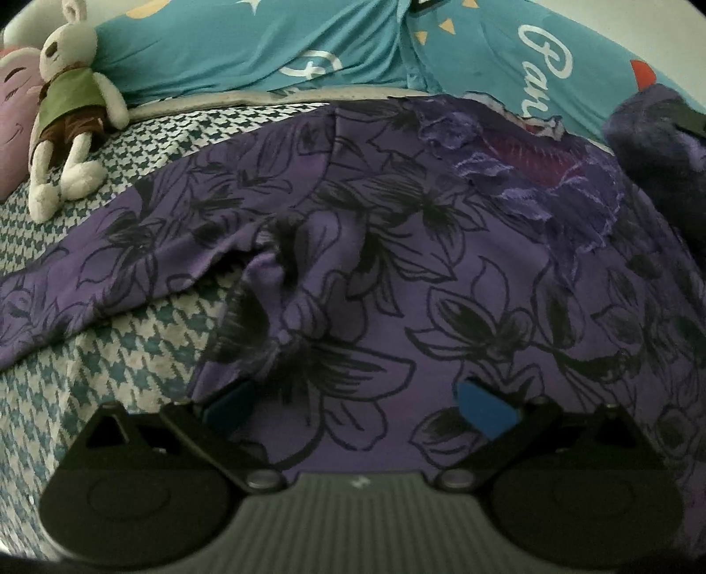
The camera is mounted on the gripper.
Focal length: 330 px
What's the camera depth reading for the surface at (449,344)?

18.1 centimeters

Distance of the surface at (449,344) relative to the surface at (612,179)?

31.3 centimeters

Of the surface at (235,249) and the surface at (162,486), which one is farther from the camera?

the surface at (235,249)

If I'm looking through this camera, how far away is the surface at (612,179)?

27.9 centimeters

i need the depth for the surface at (497,343)

18.0 centimeters

